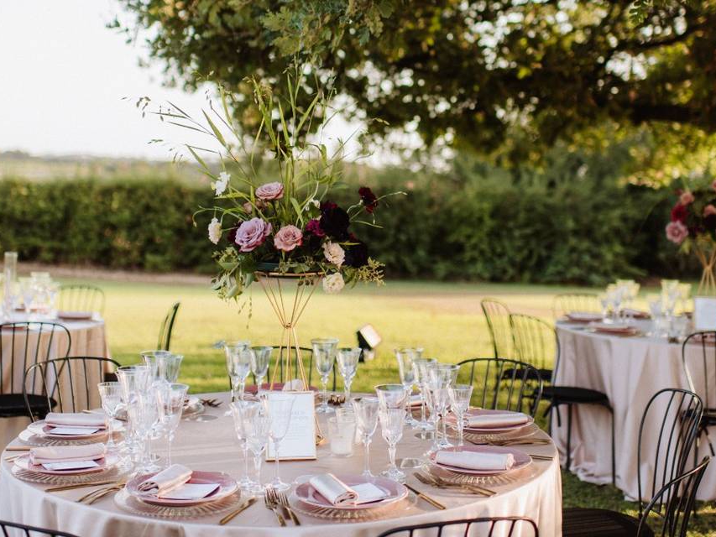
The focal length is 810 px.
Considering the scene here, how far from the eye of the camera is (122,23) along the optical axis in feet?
19.8

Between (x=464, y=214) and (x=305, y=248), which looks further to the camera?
(x=464, y=214)

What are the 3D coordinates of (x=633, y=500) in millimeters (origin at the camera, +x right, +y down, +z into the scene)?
(1671, 1408, 4915)

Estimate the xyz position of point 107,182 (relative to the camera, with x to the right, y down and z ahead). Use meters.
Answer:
(-5.79, -1.99, 18.77)

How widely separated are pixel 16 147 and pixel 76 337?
740 inches

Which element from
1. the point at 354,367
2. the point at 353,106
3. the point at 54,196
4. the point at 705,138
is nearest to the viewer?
the point at 354,367

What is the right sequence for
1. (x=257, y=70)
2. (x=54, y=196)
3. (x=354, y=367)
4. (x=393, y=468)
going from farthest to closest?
(x=54, y=196), (x=257, y=70), (x=354, y=367), (x=393, y=468)

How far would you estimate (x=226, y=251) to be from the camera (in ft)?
9.39

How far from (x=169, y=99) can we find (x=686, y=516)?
2.25 metres

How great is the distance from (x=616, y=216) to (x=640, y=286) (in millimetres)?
1875

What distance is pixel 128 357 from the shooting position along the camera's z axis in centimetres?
955

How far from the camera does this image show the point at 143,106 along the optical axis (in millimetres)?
2851

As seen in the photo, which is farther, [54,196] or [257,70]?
[54,196]

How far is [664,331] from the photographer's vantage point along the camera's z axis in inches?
206

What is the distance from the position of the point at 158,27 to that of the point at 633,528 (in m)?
5.01

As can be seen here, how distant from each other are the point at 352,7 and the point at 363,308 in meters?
10.7

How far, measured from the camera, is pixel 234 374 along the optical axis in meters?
2.85

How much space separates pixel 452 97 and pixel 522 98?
0.72 meters

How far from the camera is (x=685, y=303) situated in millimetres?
5758

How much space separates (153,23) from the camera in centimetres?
587

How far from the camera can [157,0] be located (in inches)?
227

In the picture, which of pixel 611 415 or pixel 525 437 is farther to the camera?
pixel 611 415

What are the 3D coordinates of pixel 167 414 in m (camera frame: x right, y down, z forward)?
(-0.58, 0.44, 2.48)
